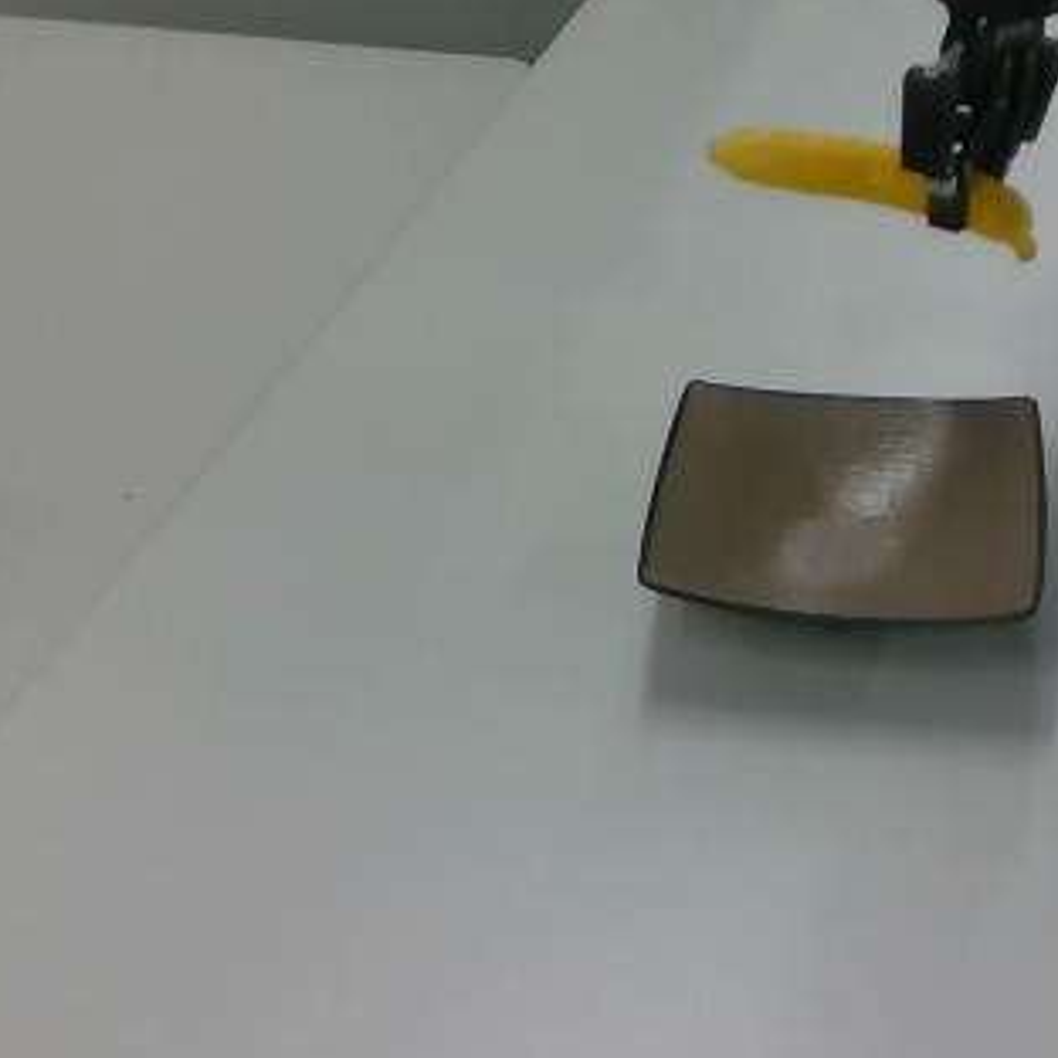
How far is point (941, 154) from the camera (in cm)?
112.3
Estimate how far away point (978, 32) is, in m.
1.104
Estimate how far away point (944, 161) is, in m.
1.125
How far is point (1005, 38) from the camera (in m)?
1.124
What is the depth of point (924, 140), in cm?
113.5
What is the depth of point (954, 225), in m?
1.164
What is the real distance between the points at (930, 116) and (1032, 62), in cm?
7.7
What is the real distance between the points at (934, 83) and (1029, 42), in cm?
8.7
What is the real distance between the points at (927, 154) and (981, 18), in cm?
7.8
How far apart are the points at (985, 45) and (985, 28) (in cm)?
0.9
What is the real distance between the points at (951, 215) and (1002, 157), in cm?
5.3
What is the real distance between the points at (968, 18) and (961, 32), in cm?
0.8
